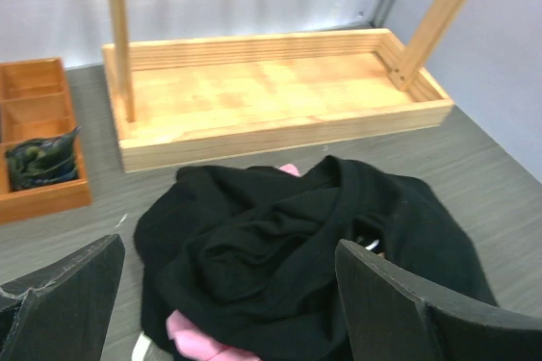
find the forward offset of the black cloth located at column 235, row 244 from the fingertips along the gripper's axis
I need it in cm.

approx. 6.8 cm

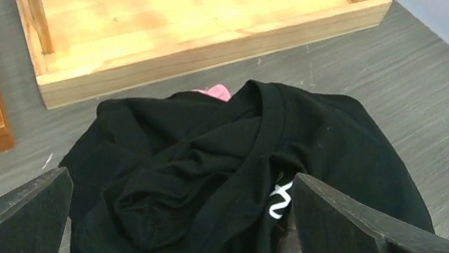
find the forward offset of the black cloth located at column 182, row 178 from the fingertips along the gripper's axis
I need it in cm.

approx. 7.4 cm

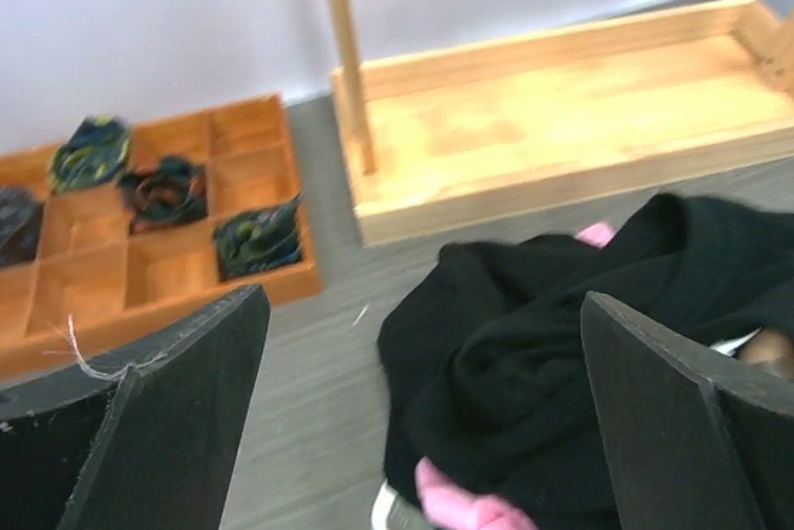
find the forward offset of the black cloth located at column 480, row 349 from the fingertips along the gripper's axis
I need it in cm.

approx. 6.0 cm

